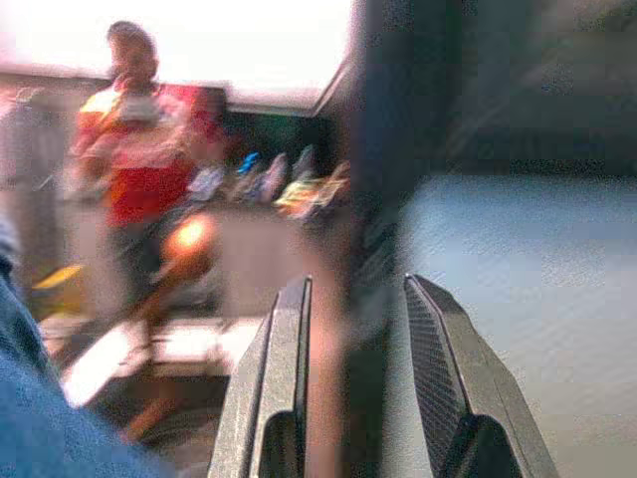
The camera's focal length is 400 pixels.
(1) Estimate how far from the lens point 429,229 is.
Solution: 10.1 inches
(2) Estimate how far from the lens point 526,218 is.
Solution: 10.6 inches
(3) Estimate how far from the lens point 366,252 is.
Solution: 9.8 inches
